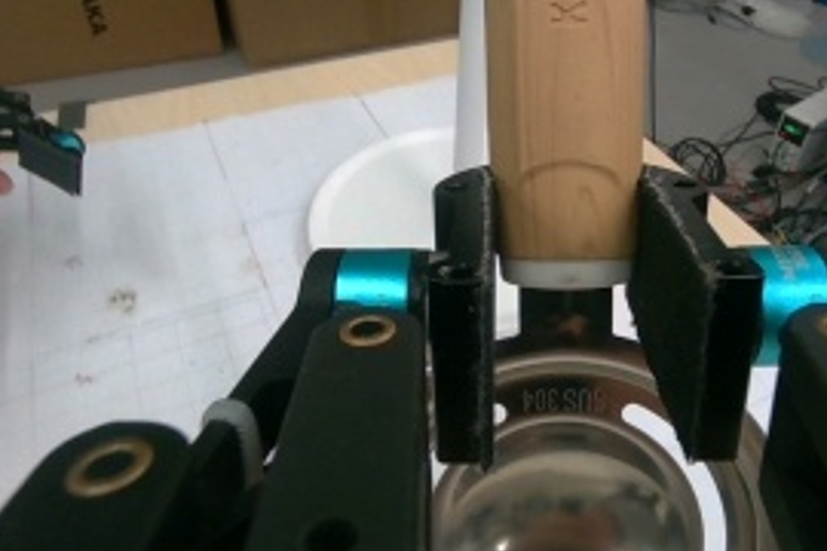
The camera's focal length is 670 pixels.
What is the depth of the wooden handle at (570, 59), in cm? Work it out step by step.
Physical size ~ 2.4 cm
Opposite edges: (488, 59), (644, 59)
Size in the image = 644 - 488 = 156 px
Distance = focal length * physical size / size in the image = 670 * 2.4 / 156 = 10.3 cm
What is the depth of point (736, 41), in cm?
229.6
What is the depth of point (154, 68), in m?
1.80
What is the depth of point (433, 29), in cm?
209.4
